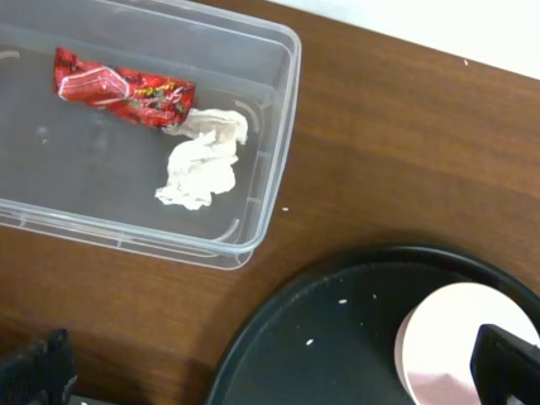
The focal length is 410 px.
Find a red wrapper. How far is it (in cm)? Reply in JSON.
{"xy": [151, 99], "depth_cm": 38.1}
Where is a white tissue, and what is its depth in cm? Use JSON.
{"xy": [215, 127], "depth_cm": 37.3}
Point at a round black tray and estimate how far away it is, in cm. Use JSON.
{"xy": [305, 379], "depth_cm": 34.8}
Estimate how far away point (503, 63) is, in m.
0.471
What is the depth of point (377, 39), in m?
0.469
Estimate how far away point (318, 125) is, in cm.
42.6
